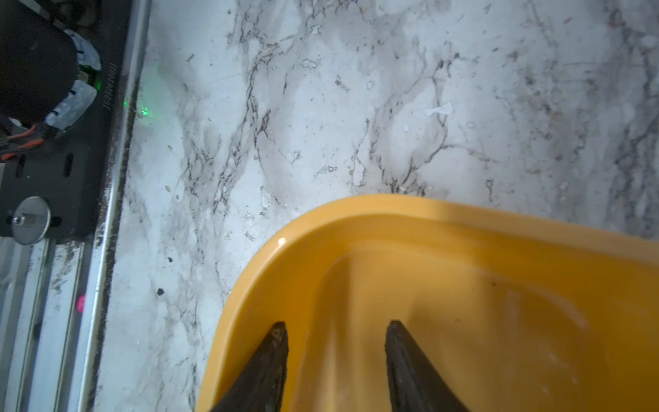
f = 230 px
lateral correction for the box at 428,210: right
